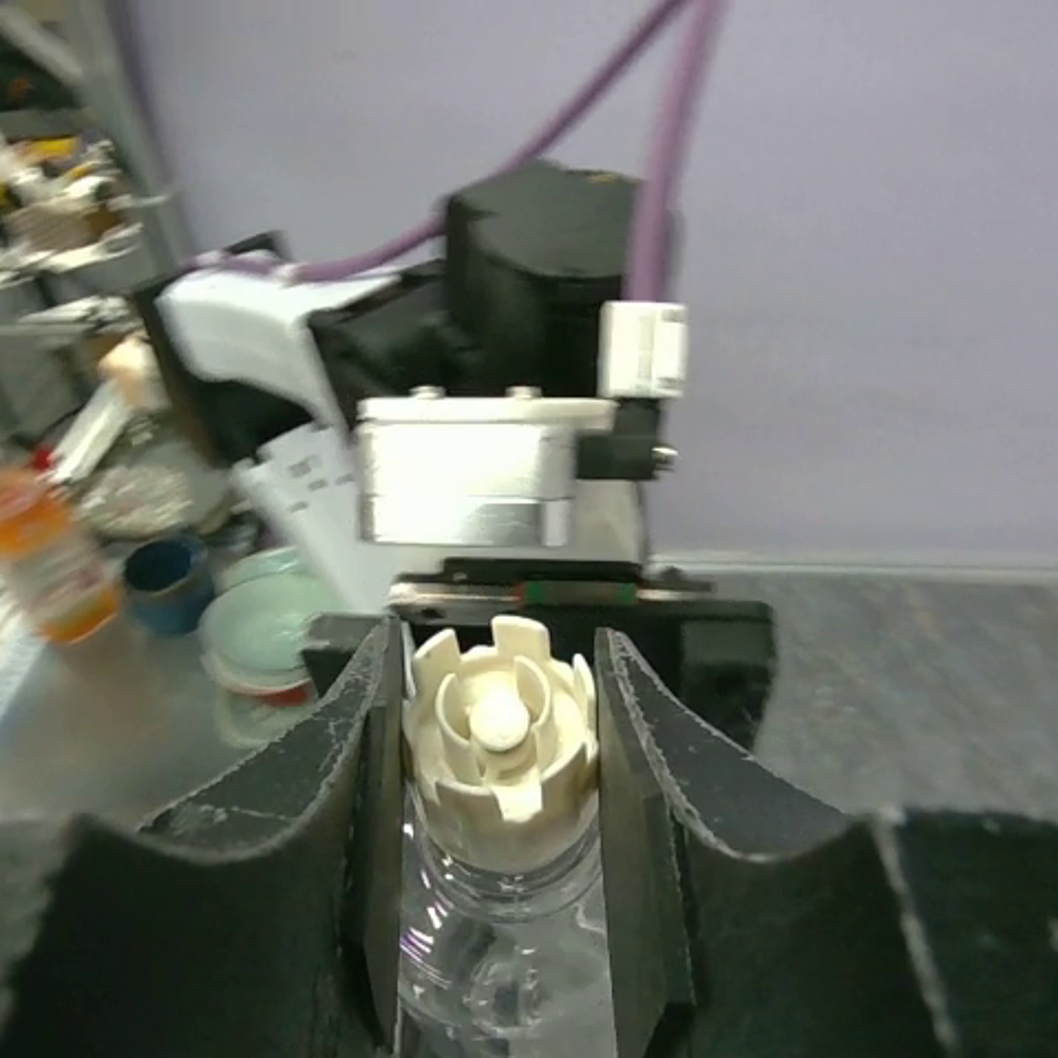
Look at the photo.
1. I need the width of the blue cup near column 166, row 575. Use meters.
about 0.074 m
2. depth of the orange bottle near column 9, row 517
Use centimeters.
about 70.0 cm
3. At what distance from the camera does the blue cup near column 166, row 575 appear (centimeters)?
about 81.4 cm
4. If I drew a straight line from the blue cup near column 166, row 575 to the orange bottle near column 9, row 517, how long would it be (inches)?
about 5.9 in
